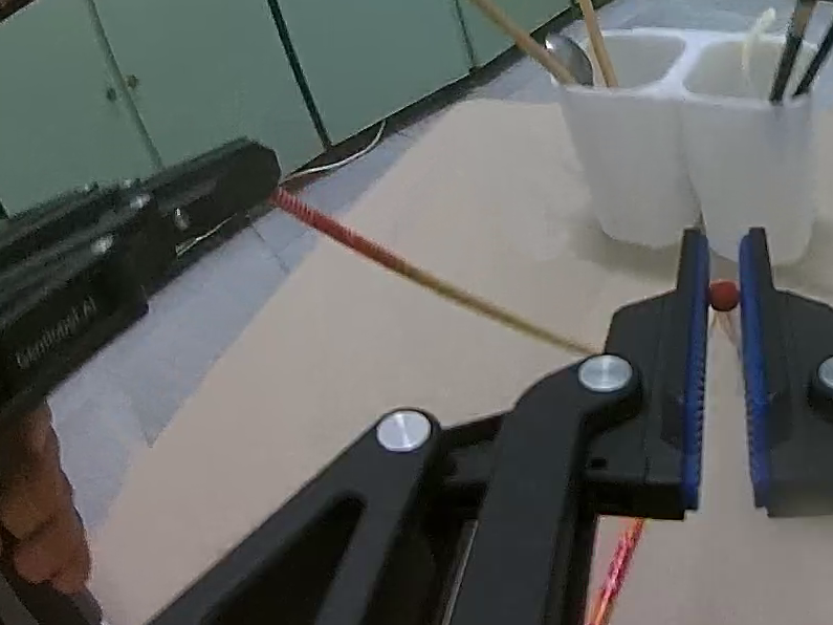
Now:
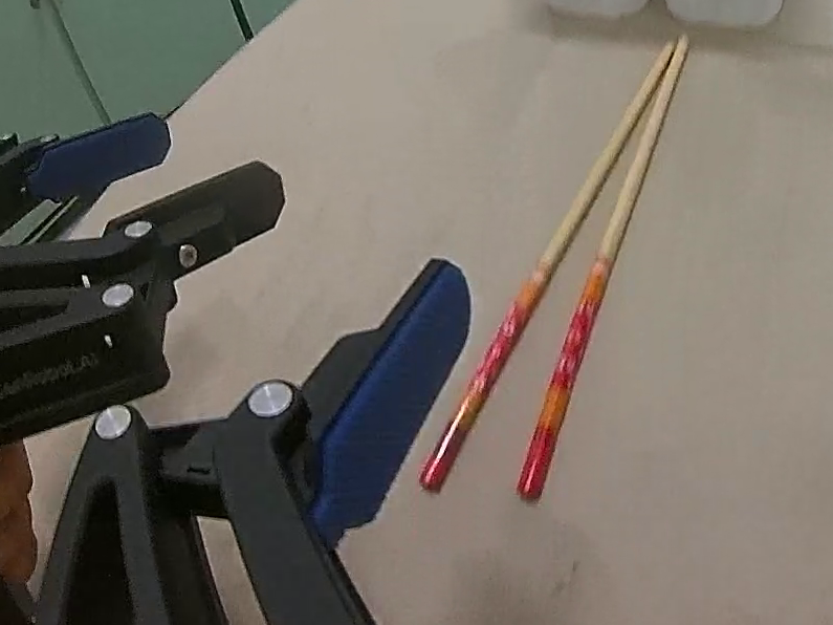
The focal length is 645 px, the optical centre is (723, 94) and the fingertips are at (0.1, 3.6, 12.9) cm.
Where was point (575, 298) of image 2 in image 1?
[619, 533]
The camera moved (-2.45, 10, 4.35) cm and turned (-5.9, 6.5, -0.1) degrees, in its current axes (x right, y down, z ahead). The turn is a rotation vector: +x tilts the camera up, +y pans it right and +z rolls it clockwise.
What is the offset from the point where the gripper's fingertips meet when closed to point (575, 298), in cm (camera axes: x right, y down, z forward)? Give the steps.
Same point in image 1: (619, 533)
Lens distortion: too large to triangulate
Depth ≈ 20.7 cm
Right of the camera ≈ -5.0 cm
Down from the camera ≈ 6.9 cm
Offset = (right, down, depth) - fingertips = (-5.0, 6.9, 20.7) - (0.1, 3.6, 12.9) = (-5.1, 3.3, 7.8) cm
Between the fingers? no
